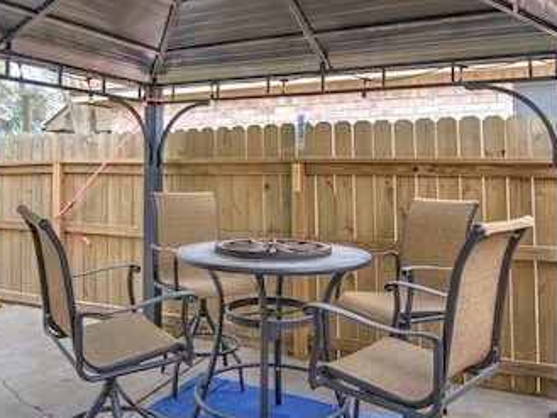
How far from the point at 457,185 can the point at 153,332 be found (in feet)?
7.51

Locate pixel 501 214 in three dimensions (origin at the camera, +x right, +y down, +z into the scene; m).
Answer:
(1.42, 0.03, 3.39)

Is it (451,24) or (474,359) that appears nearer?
(474,359)

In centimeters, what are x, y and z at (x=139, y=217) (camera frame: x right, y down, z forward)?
(-129, 8, 441)

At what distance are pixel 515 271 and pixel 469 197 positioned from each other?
54cm

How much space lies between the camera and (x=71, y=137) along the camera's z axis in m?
4.70

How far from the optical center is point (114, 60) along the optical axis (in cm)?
360

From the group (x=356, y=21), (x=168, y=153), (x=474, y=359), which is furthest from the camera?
(x=168, y=153)

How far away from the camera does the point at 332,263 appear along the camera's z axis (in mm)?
2325

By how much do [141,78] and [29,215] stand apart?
239 cm

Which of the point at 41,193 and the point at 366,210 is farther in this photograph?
the point at 41,193

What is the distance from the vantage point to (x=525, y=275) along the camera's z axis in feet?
11.0

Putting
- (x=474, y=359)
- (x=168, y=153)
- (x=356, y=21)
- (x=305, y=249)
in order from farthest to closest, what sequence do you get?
1. (x=168, y=153)
2. (x=356, y=21)
3. (x=305, y=249)
4. (x=474, y=359)

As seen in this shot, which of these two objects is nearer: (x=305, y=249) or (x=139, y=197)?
(x=305, y=249)

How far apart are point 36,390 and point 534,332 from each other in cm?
318

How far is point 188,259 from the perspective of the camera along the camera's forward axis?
233 cm

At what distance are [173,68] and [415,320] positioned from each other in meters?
2.64

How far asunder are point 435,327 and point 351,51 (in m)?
1.93

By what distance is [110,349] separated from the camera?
2.02 metres

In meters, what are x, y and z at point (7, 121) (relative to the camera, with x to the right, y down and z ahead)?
(-11.05, -3.59, 18.78)

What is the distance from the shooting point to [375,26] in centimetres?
318

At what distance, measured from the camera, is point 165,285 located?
3119mm

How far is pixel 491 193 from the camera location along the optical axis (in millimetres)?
3407
